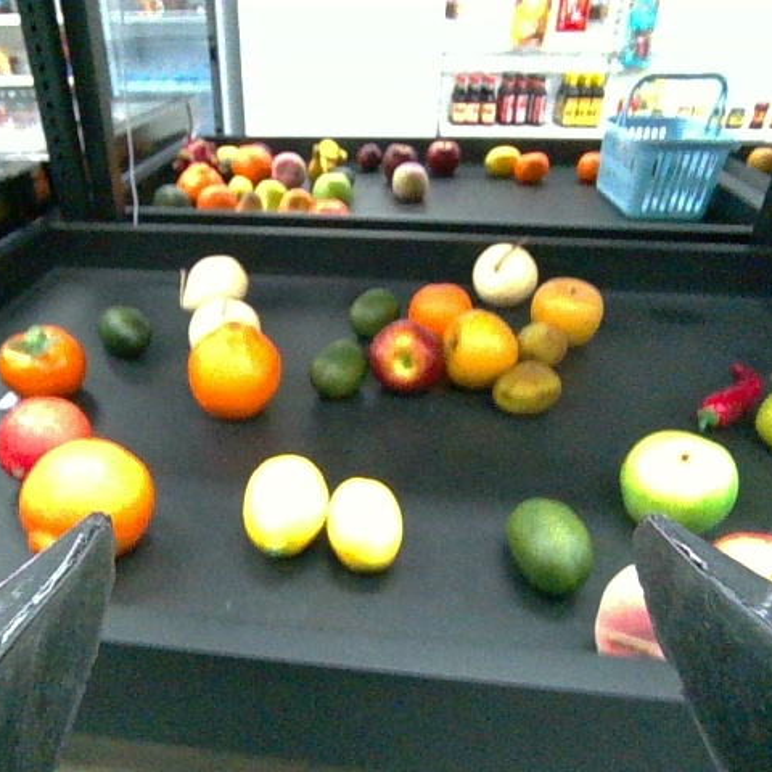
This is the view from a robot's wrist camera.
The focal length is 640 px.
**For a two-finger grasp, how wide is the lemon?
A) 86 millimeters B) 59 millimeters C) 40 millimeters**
B

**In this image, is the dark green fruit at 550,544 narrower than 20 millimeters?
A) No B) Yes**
A

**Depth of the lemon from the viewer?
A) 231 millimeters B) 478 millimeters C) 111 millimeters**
B

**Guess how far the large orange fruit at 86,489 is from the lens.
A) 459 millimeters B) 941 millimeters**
A

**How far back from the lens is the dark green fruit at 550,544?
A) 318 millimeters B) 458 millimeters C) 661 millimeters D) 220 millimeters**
B

